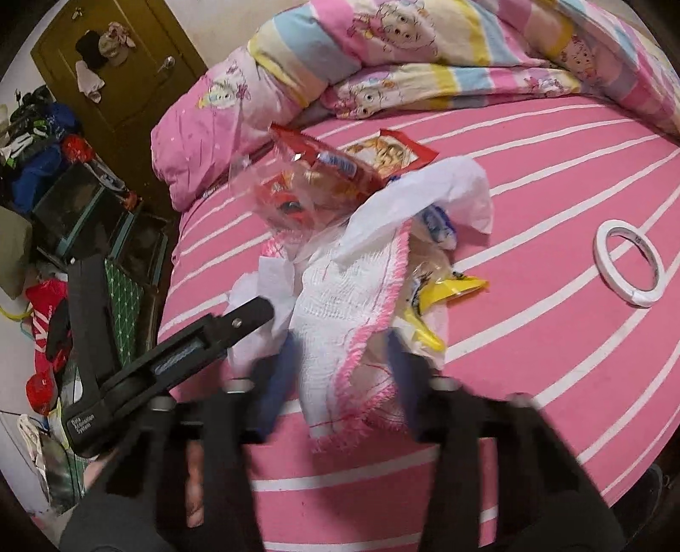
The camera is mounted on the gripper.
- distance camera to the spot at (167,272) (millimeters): 1318
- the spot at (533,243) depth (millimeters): 193
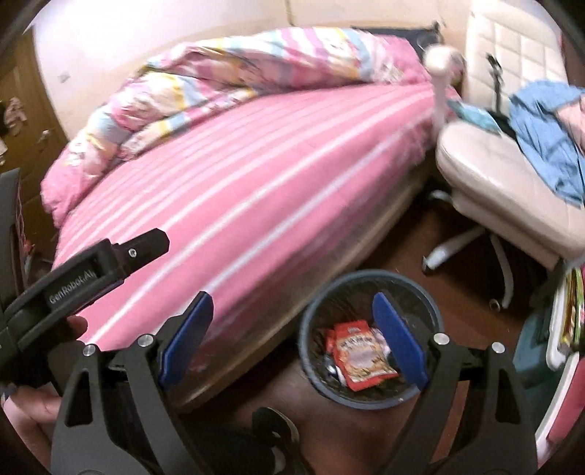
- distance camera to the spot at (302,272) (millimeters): 414
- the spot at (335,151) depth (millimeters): 411
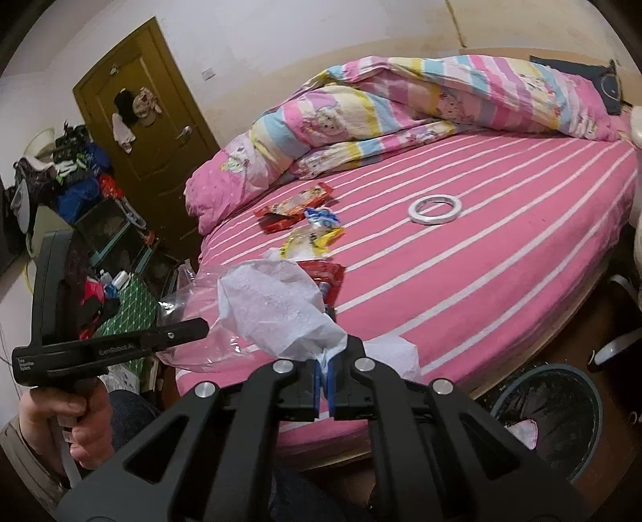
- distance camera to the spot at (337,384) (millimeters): 76
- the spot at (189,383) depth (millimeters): 332
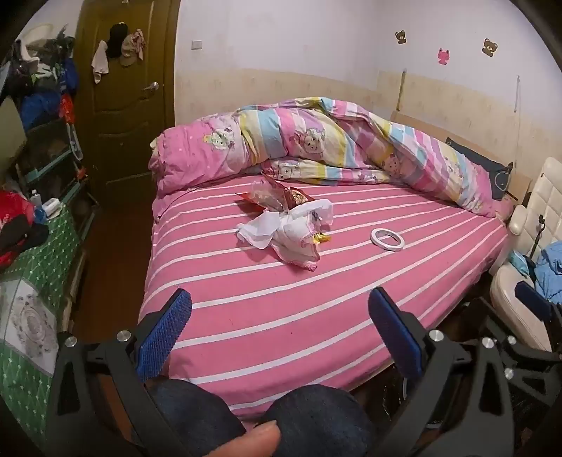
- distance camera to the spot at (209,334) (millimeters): 313
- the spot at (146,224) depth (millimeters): 1382
